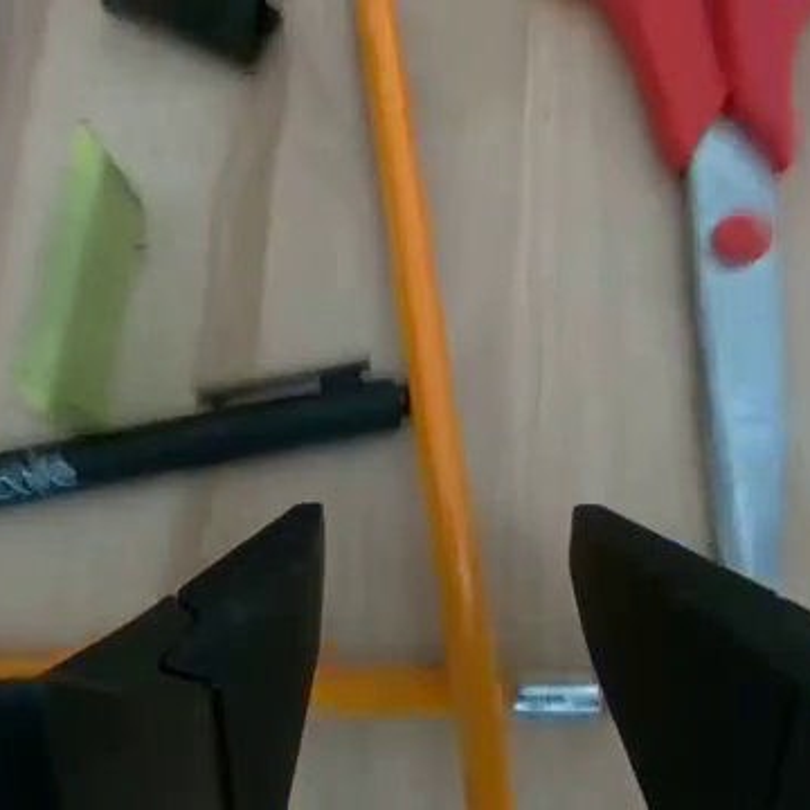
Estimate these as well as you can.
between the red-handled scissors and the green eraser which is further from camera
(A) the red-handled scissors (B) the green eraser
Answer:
(A)
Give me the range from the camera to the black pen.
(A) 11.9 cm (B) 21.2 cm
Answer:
(A)
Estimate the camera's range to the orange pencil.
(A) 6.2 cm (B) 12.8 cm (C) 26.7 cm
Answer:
(B)
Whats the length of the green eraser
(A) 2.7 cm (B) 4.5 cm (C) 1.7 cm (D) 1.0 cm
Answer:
(B)
